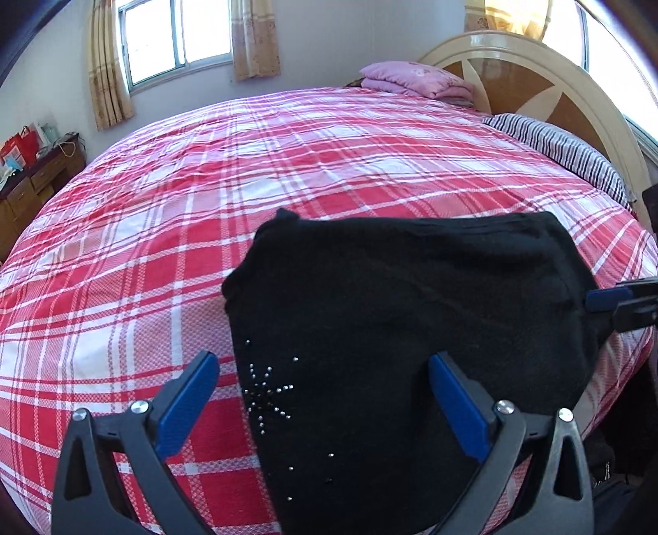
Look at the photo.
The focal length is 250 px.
Which is nearer to us in this shot, point [318, 362] or point [499, 229]?
point [318, 362]
What is the direct line distance between point [399, 451] and point [499, 229]? [cm] Digits only.
15.9
Given point [316, 464] and point [318, 270], return the one closer to the camera.
point [316, 464]
For this image, determine the depth of point [273, 171]. [cm] Digits only.
28.1
Which of these two is further from the camera: point [399, 451], point [345, 163]?
point [345, 163]
